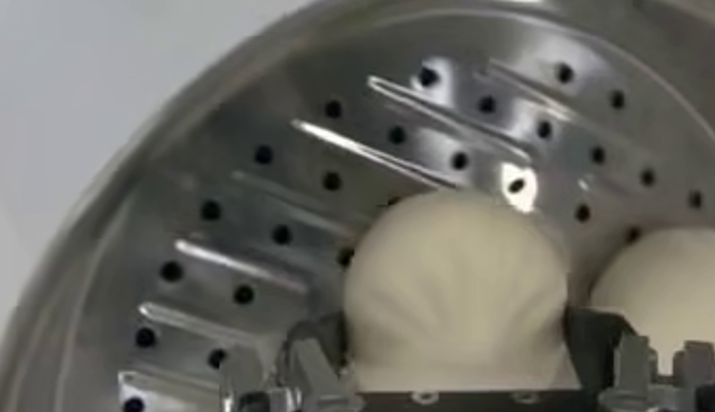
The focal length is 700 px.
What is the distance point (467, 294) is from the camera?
21.6cm

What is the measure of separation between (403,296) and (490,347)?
0.031 metres

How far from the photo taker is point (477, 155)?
24.9 centimetres

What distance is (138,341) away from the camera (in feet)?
0.763

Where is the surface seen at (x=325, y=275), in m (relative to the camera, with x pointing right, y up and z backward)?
(-0.010, -0.024, -0.243)

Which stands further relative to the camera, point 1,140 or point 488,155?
point 1,140

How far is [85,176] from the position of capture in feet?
1.214

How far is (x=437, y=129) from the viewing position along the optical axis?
9.64 inches

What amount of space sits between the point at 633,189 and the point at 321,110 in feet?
0.414

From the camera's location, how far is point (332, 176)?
9.53 inches

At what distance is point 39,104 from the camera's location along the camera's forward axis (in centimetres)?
36.3

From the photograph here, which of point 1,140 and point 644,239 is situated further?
point 1,140

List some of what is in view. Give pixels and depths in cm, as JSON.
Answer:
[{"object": "perforated floor", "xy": [233, 252], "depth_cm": 23.5}]

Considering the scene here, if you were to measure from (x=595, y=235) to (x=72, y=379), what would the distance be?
188 mm

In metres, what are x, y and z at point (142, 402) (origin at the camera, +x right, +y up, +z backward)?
(-0.069, -0.063, -0.236)

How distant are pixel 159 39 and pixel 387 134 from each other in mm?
183

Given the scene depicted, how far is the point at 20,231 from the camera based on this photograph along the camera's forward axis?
0.367 metres

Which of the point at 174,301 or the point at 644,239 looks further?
the point at 644,239
